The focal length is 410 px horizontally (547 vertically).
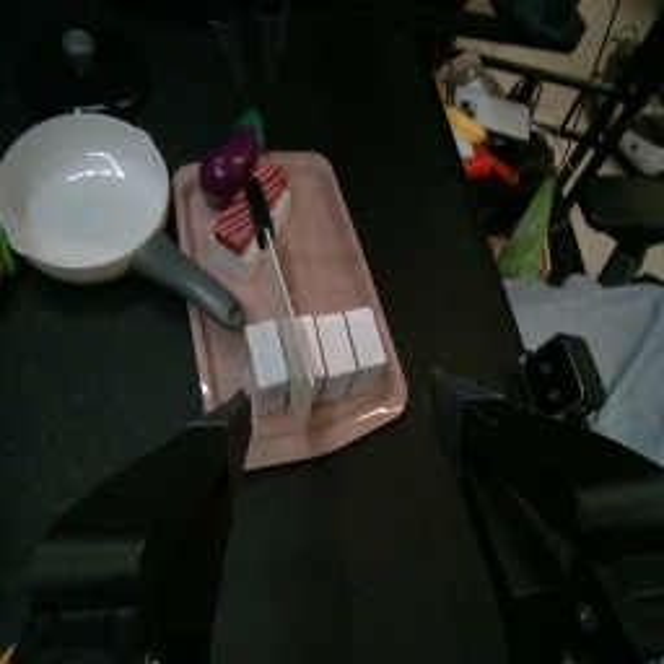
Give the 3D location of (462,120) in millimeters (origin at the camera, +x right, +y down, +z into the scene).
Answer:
(238, -297, 744)

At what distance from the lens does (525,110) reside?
813 millimetres

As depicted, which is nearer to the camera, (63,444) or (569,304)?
(63,444)

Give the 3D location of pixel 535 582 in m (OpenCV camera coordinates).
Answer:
(0.051, 0.047, 0.101)

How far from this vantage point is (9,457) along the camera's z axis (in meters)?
0.253

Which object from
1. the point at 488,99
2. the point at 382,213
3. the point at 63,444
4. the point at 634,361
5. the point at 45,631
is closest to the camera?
the point at 45,631

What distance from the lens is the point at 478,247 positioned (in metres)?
0.406

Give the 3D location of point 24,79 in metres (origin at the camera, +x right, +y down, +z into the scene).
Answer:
(-0.284, -0.177, 0.370)

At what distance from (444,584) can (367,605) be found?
5.6 cm

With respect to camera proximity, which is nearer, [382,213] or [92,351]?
[92,351]

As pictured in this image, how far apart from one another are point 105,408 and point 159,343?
1.95 inches

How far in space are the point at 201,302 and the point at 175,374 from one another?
0.045 m

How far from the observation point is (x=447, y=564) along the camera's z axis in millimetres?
283

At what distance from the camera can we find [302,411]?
0.933 ft

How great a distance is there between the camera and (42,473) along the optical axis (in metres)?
0.253

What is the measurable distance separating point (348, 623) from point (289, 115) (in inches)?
14.19

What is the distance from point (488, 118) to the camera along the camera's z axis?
2.557 feet

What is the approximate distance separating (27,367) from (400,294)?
0.945 feet

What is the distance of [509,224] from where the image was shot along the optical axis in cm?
94.9

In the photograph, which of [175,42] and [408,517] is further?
[175,42]

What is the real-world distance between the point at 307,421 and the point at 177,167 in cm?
22.0

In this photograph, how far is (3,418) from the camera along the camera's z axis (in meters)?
0.260

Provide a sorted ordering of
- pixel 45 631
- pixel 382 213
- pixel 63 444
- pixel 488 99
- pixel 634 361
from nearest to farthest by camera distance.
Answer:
pixel 45 631 < pixel 63 444 < pixel 382 213 < pixel 634 361 < pixel 488 99
